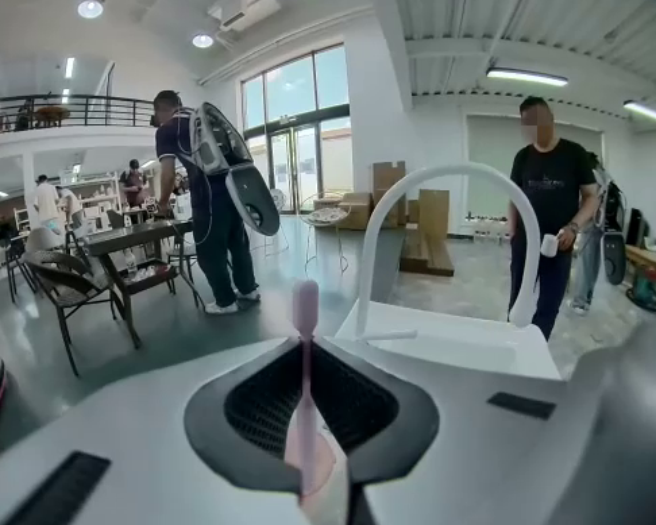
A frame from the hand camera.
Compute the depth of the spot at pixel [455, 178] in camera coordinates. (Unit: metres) Roughly 3.53 metres from the viewpoint.
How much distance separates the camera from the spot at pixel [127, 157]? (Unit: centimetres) It's about 341 centimetres away.
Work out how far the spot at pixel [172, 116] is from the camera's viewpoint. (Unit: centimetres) 80 centimetres, roughly.
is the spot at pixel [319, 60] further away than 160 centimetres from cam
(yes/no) yes
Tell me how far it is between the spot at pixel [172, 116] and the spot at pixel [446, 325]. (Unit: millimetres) Roughly 1576 millimetres.
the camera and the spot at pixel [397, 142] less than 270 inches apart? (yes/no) yes
